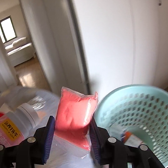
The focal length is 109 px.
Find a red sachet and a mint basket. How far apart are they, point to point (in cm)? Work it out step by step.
Red sachet: at (75, 118), depth ~ 11.2 cm
Mint basket: at (152, 119), depth ~ 32.9 cm
Gap in the image plane ~ 31.2 cm
Depth gap = 32.9 - 11.2 = 21.7 cm
Distance = sqrt(gap in the image plane**2 + depth gap**2) = sqrt(31.2**2 + 21.7**2) = 38.0 cm
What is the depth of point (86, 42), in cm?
43.7
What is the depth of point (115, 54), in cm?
53.2
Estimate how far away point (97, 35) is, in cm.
43.7
